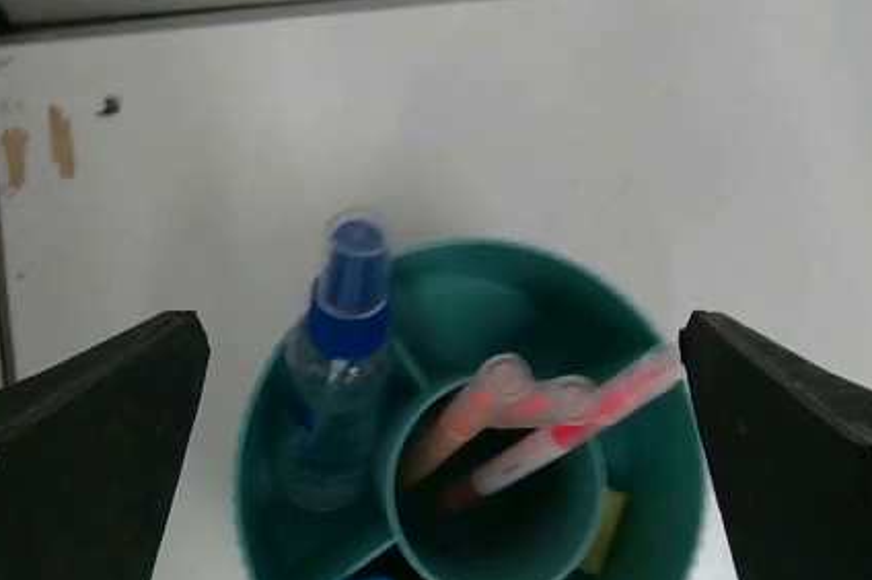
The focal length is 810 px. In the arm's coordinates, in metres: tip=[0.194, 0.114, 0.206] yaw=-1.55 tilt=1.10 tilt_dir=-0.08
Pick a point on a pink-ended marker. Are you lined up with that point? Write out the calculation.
Pink-ended marker: at (655, 373)
Spot straight below the gripper: (395, 356)
Gap right in the image ≈ 0.058 m
Gap up in the image ≈ -0.006 m
Image right, in the arm's axes = (cos(yaw), sin(yaw)) = (cos(-1.55), sin(-1.55)) = (0.021, -1.000)
Image up, in the arm's axes = (-sin(yaw), cos(yaw)) = (1.000, 0.021)
Move = gap right · image right + gap up · image up = 0.058 · (0.021, -1.000) + (-0.006) · (1.000, 0.021) = (-0.005, -0.058) m
Target = tip + move = (0.194, 0.114) + (-0.005, -0.058) = (0.189, 0.056) m
Length of the move = √((-0.005)² + (-0.058)²) = 0.058 m
Lined up (within 0.02 m)? 0.058 ≥ 0.02, so no
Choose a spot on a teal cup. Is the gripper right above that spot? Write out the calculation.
Teal cup: at (471, 301)
Spot straight below the gripper: (395, 356)
Gap right in the image ≈ 0.039 m
Gap up in the image ≈ 0.028 m
Image right, in the arm's axes = (cos(yaw), sin(yaw)) = (cos(-1.55), sin(-1.55)) = (0.021, -1.000)
Image up, in the arm's axes = (-sin(yaw), cos(yaw)) = (1.000, 0.021)
Move = gap right · image right + gap up · image up = 0.039 · (0.021, -1.000) + 0.028 · (1.000, 0.021) = (0.029, -0.038) m
Target = tip + move = (0.194, 0.114) + (0.029, -0.038) = (0.223, 0.076) m
Length of the move = √(0.029² + (-0.038)²) = 0.048 m
Lined up (within 0.02 m)? 0.048 ≥ 0.02, so no
